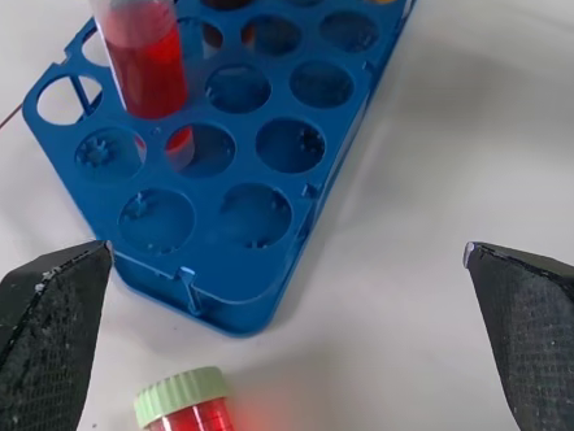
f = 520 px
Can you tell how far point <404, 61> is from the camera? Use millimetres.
Around 283 mm.
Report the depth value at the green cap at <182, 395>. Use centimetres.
About 16.7 cm.
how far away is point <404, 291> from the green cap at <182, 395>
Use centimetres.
~10.3 cm
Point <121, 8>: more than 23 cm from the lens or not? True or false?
false
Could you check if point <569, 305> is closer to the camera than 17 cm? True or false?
true
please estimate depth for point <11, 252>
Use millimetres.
It's 214 mm away.
